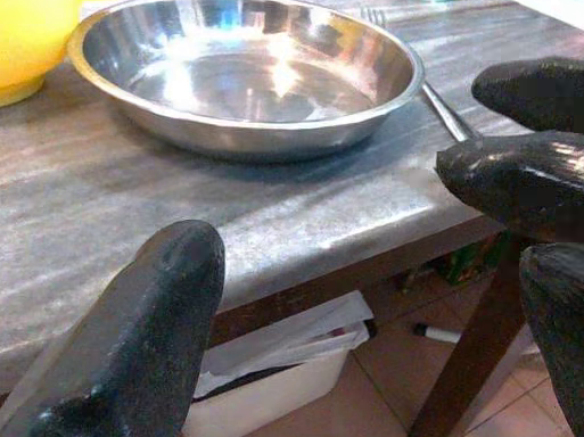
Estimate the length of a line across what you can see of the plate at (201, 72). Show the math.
True size ≈ 14.7 cm
Edges: (70, 59), (416, 94)
Size in pixels = √((416 − 70)² + (94 − 59)²) = 348 px
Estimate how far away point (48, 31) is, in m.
0.19
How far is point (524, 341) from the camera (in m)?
0.59
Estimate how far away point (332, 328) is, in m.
0.70
